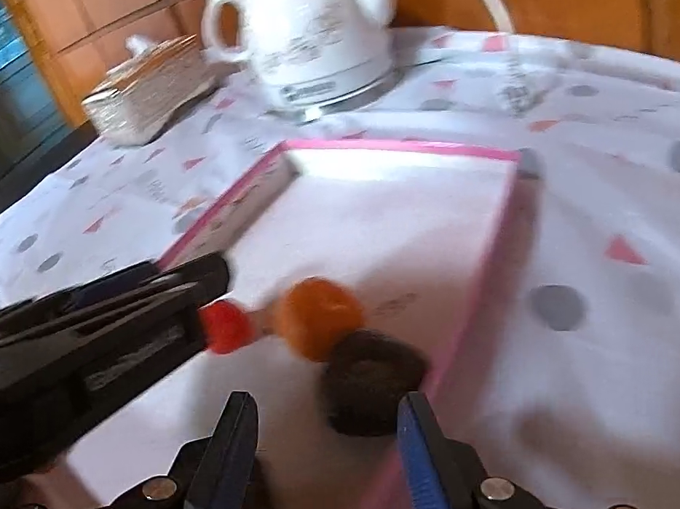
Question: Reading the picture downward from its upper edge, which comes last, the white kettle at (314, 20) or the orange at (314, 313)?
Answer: the orange

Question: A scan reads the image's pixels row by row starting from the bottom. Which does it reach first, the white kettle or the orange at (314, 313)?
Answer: the orange

